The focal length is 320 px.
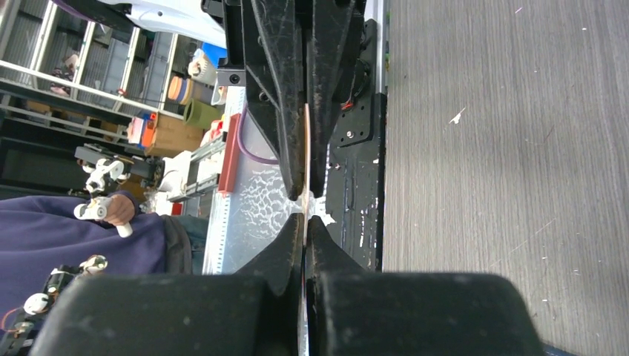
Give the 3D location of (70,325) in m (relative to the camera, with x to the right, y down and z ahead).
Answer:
(-0.023, 0.014, 0.031)

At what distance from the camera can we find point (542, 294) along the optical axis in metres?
0.27

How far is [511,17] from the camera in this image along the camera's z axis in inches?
13.06

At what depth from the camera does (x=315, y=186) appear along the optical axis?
0.414ft

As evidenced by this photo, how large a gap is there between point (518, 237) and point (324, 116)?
0.838 feet

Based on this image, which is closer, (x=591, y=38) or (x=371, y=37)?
(x=591, y=38)

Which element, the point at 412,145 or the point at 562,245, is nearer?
the point at 562,245

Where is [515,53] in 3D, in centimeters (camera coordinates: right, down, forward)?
(20.8, -13.1, 32.2)

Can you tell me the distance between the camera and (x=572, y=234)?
0.847ft

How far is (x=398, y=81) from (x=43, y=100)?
154.06 inches

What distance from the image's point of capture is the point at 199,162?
1.01 m

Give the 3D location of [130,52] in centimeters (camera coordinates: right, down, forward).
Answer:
(-192.1, -138.2, 338.3)

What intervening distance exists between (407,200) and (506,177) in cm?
11.3

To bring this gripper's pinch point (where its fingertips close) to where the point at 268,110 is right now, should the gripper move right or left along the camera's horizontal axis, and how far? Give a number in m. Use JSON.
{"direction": "left", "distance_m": 0.019}

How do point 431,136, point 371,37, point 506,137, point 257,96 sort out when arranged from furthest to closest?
point 371,37 → point 431,136 → point 506,137 → point 257,96

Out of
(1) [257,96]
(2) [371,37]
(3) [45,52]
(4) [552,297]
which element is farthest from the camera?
(3) [45,52]

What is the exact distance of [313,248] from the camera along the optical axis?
3.87 inches

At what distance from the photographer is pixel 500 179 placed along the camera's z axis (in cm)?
31.0

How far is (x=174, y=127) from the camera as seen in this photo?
331.6 centimetres

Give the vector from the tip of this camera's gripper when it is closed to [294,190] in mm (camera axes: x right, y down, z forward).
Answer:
(-3, -15, -25)

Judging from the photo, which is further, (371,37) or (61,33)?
(61,33)

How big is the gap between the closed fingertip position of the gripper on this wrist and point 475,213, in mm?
243

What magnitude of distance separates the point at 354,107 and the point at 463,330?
1.558 ft

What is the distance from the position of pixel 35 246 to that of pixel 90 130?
12.247ft

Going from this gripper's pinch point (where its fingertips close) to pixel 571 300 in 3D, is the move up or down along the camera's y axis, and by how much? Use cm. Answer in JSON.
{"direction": "down", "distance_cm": 7.6}

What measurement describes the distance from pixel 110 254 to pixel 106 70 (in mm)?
3146

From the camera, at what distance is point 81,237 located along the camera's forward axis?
89.8cm
